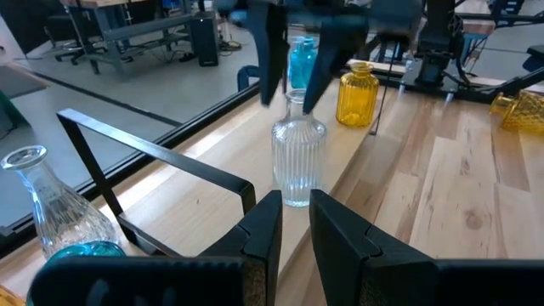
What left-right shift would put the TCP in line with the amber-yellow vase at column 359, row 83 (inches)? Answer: right by 4.9 in
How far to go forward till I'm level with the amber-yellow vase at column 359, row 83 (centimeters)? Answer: approx. 35.0 cm
